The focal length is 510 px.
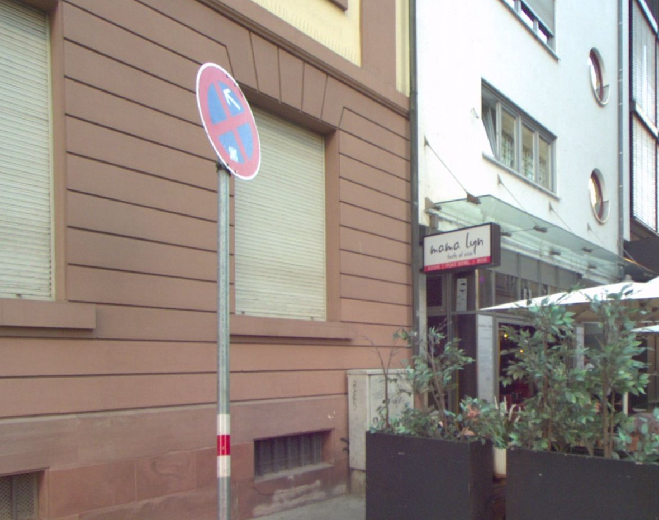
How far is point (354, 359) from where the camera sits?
5767mm

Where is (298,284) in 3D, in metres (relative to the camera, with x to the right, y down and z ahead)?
(-0.30, 0.28, 5.70)

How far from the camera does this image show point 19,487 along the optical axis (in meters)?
3.46

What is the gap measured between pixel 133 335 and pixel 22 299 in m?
0.74

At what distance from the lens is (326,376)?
5463mm

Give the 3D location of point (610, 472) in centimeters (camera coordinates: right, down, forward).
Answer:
(147, 108, 233)

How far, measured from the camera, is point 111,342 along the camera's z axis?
4077 millimetres

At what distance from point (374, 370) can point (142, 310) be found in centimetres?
275

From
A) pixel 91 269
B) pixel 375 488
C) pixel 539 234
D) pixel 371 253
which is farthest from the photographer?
pixel 539 234

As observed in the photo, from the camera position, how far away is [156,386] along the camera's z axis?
424 centimetres

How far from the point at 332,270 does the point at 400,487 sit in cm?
305

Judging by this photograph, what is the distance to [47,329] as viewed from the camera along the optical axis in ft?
12.4

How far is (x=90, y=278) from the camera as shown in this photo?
4.10 meters

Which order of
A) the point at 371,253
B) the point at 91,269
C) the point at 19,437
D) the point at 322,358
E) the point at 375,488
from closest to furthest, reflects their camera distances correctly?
1. the point at 375,488
2. the point at 19,437
3. the point at 91,269
4. the point at 322,358
5. the point at 371,253

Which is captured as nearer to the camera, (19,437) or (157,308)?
(19,437)

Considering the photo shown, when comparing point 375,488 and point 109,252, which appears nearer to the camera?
point 375,488

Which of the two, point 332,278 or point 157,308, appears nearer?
point 157,308

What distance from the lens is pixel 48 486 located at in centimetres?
358

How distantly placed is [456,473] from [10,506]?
3102 mm

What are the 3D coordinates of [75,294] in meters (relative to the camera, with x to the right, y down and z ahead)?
(-1.81, 0.28, 4.01)

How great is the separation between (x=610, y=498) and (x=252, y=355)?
342cm

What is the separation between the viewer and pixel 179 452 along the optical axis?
420 centimetres

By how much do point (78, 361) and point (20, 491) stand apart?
0.95 metres
